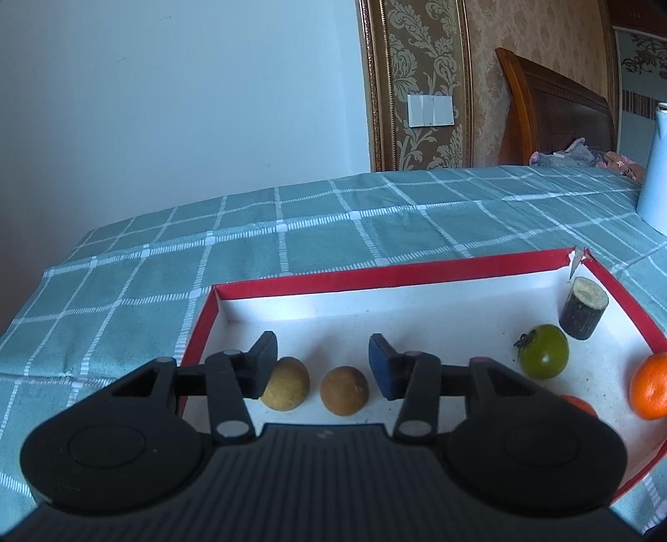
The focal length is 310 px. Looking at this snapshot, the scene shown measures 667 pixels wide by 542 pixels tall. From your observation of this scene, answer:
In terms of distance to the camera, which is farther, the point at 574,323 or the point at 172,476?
the point at 574,323

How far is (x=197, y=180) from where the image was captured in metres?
0.662

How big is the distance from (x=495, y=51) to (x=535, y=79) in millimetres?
222

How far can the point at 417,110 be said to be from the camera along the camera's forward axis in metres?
0.730

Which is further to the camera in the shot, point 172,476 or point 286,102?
point 286,102

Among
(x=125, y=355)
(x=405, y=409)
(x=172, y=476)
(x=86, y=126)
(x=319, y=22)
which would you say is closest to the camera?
(x=172, y=476)

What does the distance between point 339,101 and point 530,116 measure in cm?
72.3

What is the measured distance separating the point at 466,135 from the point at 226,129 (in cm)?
70.7

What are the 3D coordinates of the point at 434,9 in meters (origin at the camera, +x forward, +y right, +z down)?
(0.613, 0.310, -0.714)

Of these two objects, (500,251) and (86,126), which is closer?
(500,251)

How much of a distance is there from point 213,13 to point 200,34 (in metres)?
0.059

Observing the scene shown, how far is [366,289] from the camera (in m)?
0.221

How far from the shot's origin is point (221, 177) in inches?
26.91

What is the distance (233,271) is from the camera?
30.3 cm

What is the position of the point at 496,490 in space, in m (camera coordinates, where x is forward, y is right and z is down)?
(0.038, 0.031, 0.041)

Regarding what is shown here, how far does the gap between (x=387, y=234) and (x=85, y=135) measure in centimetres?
66.7

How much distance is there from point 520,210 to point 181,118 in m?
0.676

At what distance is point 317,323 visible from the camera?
22.0 centimetres

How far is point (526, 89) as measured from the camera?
0.819 m

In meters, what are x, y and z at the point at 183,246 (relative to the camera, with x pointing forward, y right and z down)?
(0.360, -0.176, -0.022)

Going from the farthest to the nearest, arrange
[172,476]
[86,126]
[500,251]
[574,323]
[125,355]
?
[86,126], [500,251], [125,355], [574,323], [172,476]

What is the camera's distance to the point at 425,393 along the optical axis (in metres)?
0.074

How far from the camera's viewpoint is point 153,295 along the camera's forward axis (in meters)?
0.276
